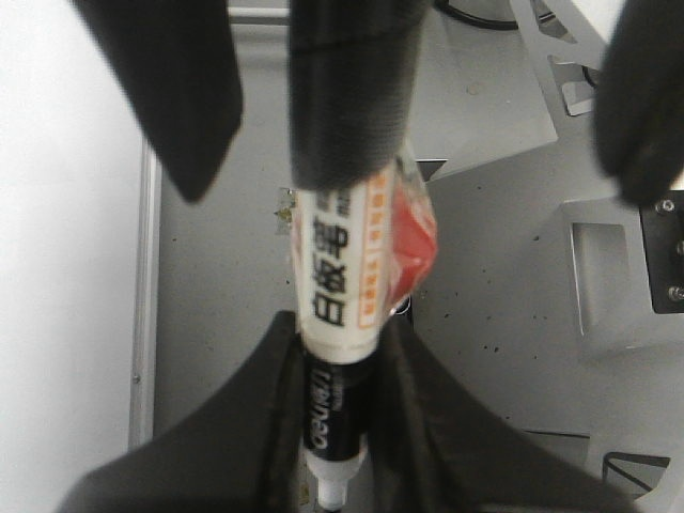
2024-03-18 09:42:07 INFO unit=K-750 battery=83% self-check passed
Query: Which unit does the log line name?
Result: K-750
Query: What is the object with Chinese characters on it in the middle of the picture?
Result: It is a whiteboard marker.
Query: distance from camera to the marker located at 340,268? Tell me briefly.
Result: 9.3 cm, roughly.
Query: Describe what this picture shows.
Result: Dark gripper fingers hold a white and black whiteboard marker above a grey surface with metal parts around it.
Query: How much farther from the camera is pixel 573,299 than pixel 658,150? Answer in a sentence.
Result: It's 44.1 cm deeper.
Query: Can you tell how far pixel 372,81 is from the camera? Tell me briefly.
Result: Close to 7.6 cm.
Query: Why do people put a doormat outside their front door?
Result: So that people can wipe dirt off their shoes before coming in.
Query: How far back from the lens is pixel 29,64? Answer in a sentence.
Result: I'd estimate 30.5 cm.
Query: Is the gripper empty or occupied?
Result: Occupied
